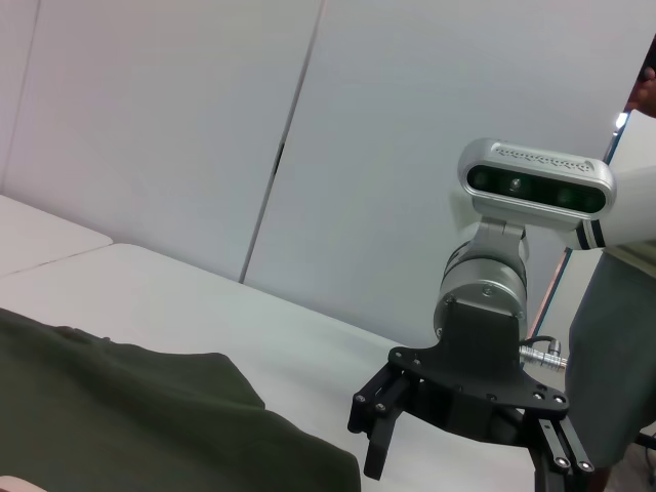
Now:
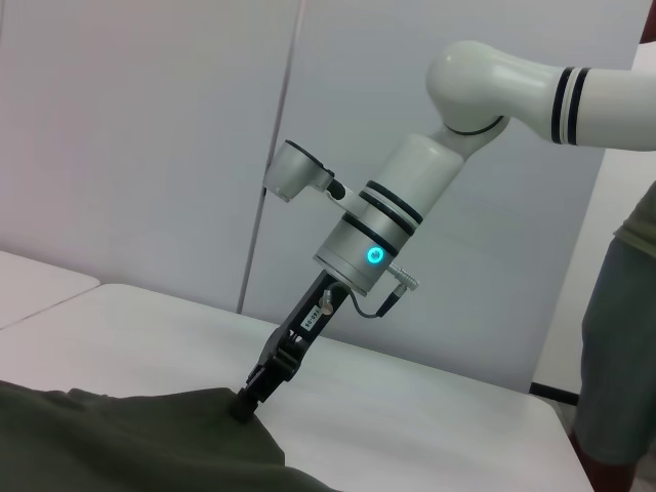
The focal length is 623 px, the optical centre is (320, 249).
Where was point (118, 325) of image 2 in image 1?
[126, 280]
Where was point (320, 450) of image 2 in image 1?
[301, 406]
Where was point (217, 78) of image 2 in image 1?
[241, 57]
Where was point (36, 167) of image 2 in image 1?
[62, 127]
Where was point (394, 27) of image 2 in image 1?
[411, 23]
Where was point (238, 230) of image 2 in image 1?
[247, 203]
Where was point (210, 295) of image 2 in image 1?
[215, 263]
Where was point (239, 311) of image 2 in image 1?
[241, 280]
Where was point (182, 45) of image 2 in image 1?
[211, 23]
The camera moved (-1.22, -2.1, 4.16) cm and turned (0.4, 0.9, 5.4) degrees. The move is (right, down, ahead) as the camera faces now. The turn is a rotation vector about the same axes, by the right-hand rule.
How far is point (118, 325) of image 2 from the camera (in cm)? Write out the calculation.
Same point in image 1: (126, 280)
Lens distortion: small
With the camera's turn undone = (126, 280) rotated by (-0.4, -0.9, -5.4) degrees = (119, 303)
Disparity in y = 303 - 325 = -22 px
Pixels from centre = 303 - 249 = 54 px
Depth = (focal length · move down - pixels from centre · move ahead) / disparity = (623 · (-2.1) - 54 · 4.16) / (-22) = (-1308.3 - 224.64) / (-22) = -1532.94 / (-22) = 69.7 cm
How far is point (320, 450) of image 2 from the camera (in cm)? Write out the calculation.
Same point in image 1: (301, 406)
Lens distortion: small
With the camera's turn undone = (301, 406) rotated by (-0.4, -0.9, -5.4) degrees = (306, 412)
Disparity in y = 412 - 450 = -38 px
Pixels from centre = 412 - 249 = 163 px
Depth = (focal length · move down - pixels from centre · move ahead) / disparity = (623 · (-2.1) - 163 · 4.16) / (-38) = (-1308.3 - 678.08) / (-38) = -1986.38 / (-38) = 52.3 cm
